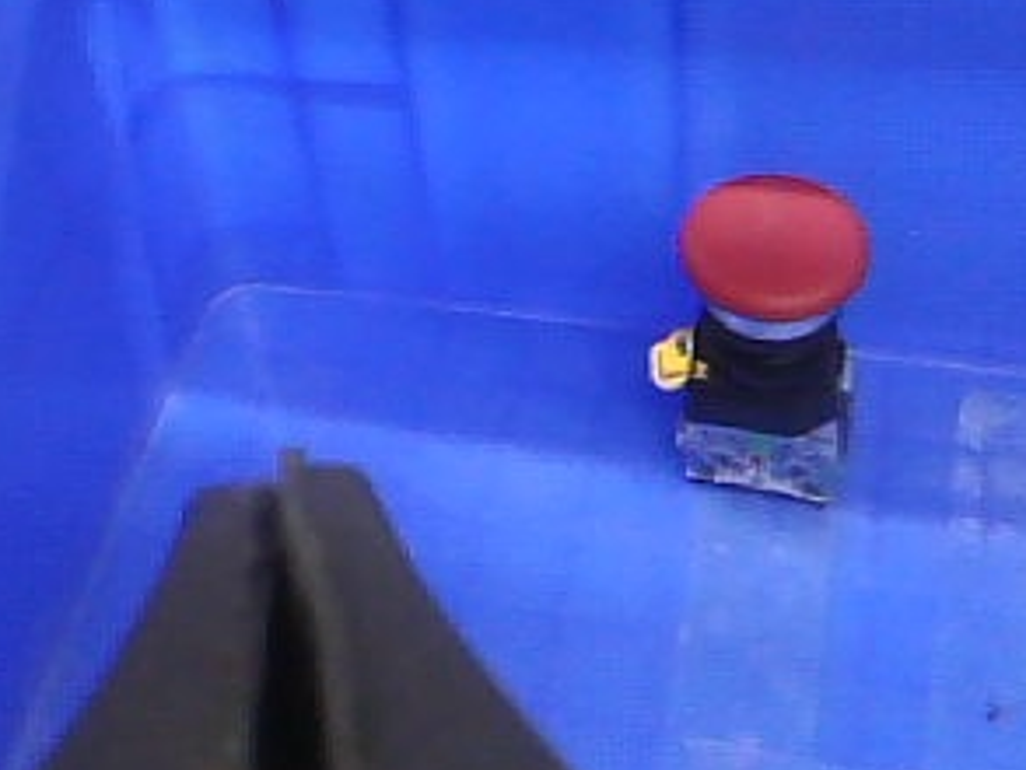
Prompt: how wide the red button is?
[a] 0.019 meters
[b] 0.010 meters
[c] 0.036 meters
Response: c

Prompt: For this image, determine the depth of the red button.
[a] 1.074 meters
[b] 0.195 meters
[c] 0.344 meters
[d] 0.608 meters
Response: c

